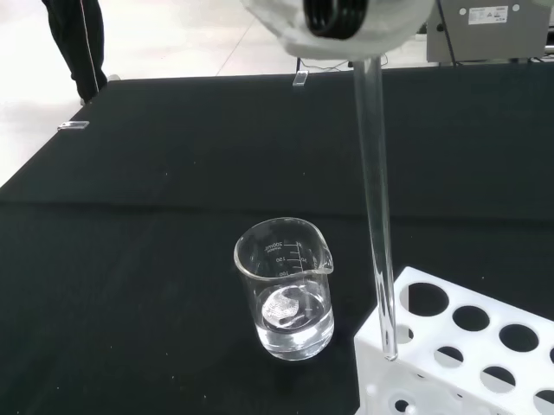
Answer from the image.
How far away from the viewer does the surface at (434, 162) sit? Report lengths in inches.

24.1 in

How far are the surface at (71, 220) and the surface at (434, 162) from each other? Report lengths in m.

0.430 m

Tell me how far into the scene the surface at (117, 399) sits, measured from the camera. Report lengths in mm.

428 mm

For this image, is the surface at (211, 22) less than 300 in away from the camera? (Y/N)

Y

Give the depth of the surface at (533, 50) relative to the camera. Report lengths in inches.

88.2 in

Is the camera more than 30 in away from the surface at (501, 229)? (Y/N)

N

